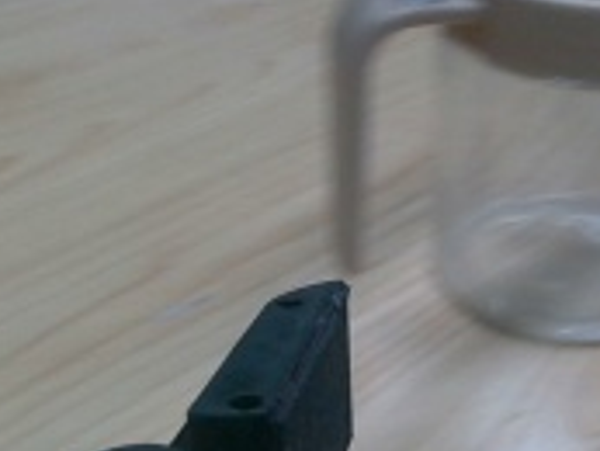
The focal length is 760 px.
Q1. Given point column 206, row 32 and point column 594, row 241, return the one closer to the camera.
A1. Should be point column 594, row 241.

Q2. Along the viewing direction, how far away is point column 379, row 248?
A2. Roughly 9.3 inches from the viewpoint.

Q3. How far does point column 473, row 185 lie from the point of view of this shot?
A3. It's 7.4 inches away.

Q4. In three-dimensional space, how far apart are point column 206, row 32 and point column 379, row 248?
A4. 7.7 inches or so.

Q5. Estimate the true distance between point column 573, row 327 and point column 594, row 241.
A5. Best guess: 1.1 inches.

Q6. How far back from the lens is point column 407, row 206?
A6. That's 10.1 inches.

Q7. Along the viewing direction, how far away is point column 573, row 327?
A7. The camera is 7.5 inches from point column 573, row 327.

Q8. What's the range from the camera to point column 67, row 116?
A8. Looks like 12.7 inches.

